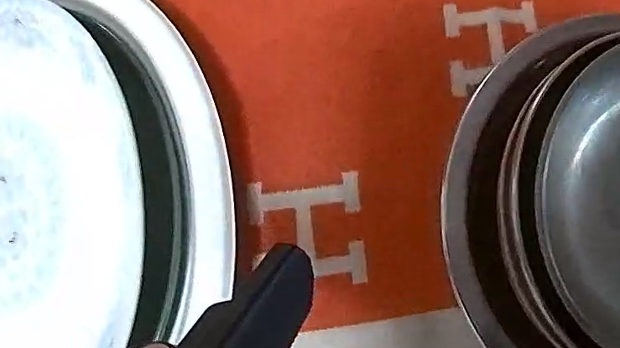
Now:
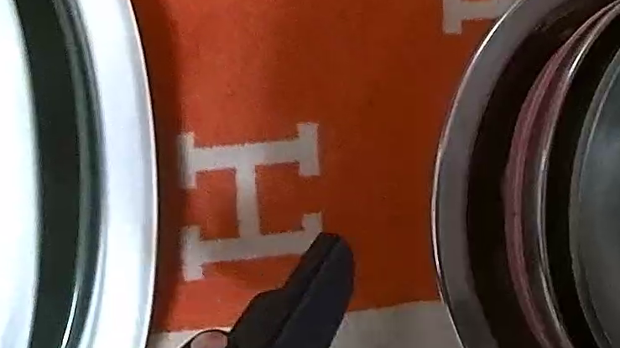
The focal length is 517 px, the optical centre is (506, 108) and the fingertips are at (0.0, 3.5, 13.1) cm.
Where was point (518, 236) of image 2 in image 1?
[509, 249]
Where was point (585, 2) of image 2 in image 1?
[551, 59]
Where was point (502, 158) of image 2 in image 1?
[494, 188]
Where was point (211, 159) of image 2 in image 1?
[275, 202]
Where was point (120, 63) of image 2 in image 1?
[202, 127]
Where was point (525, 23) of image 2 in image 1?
[502, 81]
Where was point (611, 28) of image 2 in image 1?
[560, 78]
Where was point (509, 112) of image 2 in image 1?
[497, 153]
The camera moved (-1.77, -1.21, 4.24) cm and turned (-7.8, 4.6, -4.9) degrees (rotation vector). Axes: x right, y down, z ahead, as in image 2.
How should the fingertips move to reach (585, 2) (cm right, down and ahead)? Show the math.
Same point in image 1: (551, 59)
Lens distortion: small
With the camera's turn undone = (551, 59) rotated by (7.8, -4.6, 4.9) degrees = (517, -11)
Disparity in x = 517 - 585 = -68 px
Pixels from centre = 517 - 506 = 11 px
Depth = (focal length × move right - pixels from centre × move ahead) / disparity = (517 × (-1.77) - 11 × 4.24) / (-68) = (-915.09 - 46.64) / (-68) = -961.73 / (-68) = 14.1 cm
Right of the camera = (x - centre x) × depth / focal length = (585 - 506) × 14.1 / 517 = 2.2 cm
Down from the camera = (y - centre y) × depth / focal length = (2 - 108) × 14.1 / 517 = -2.9 cm
Offset = (right, down, depth) - fingertips = (2.2, -2.9, 14.1) - (0.0, 3.5, 13.1) = (2.2, -6.4, 1.0) cm
Between the fingers? no
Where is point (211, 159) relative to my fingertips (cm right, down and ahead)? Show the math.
Same point in image 1: (275, 202)
Lens distortion: large, but it has little effect on this depth
With the camera's turn undone = (275, 202) rotated by (7.8, -4.6, 4.9) degrees = (222, 111)
Disparity in y = 111 - 159 = -48 px
Pixels from centre = 111 - 108 = 3 px
Depth = (focal length × move down - pixels from centre × move ahead) / disparity = (517 × (-1.21) - 3 × 4.24) / (-48) = (-625.57 - 12.72) / (-48) = -638.29 / (-48) = 13.3 cm
Right of the camera ≈ -8.6 cm
Down from the camera ≈ 1.5 cm
Offset = (right, down, depth) - fingertips = (-8.6, 1.5, 13.3) - (0.0, 3.5, 13.1) = (-8.6, -2.0, 0.2) cm
Between the fingers? no
